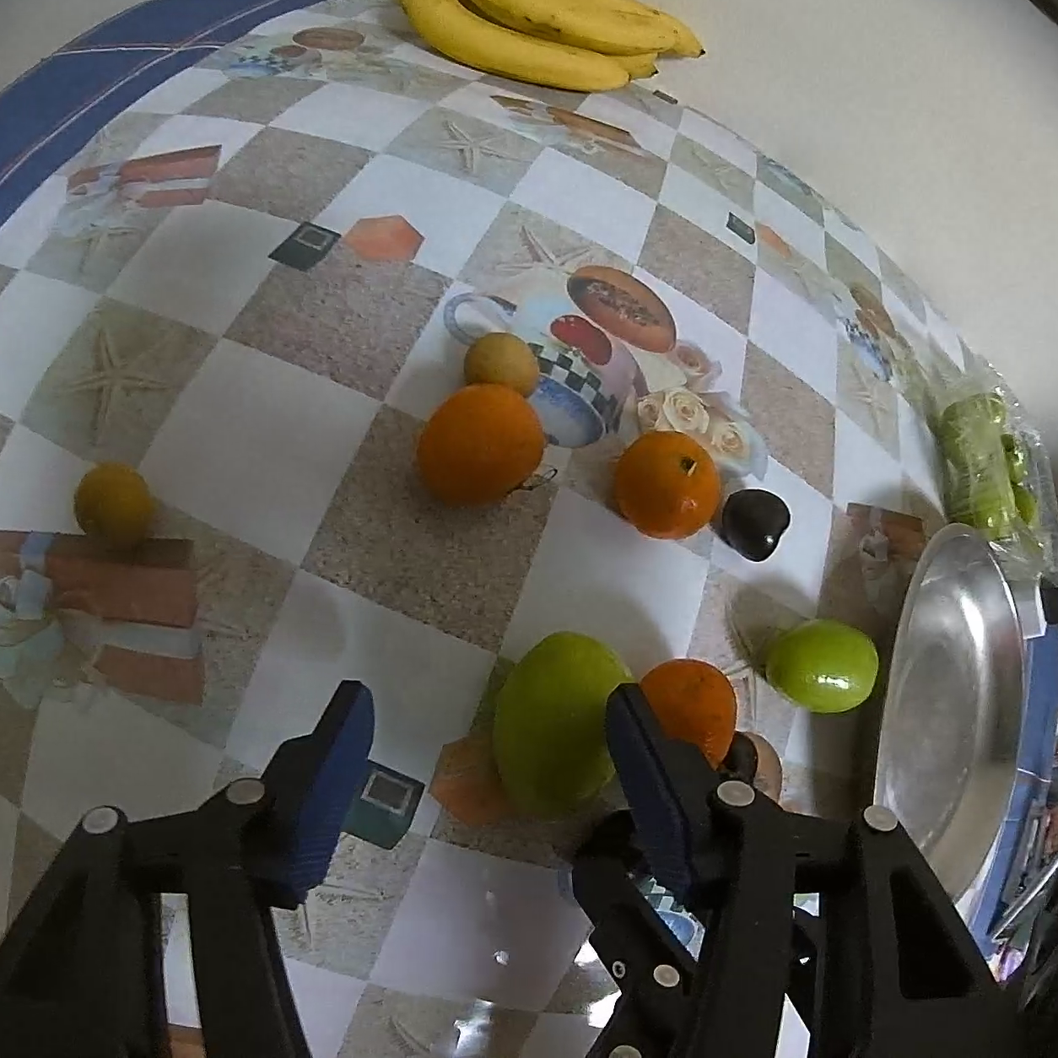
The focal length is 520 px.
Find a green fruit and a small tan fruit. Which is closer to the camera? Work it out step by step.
Green fruit: at (553, 758), depth: about 12.5 cm
Small tan fruit: at (497, 358), depth: about 15.7 cm
Compare the depths: 12.5 < 15.7
Closer: green fruit
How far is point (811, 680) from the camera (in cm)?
15.9
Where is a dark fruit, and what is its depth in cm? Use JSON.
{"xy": [754, 519], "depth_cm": 17.5}
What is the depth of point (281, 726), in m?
0.140
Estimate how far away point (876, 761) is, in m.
0.155
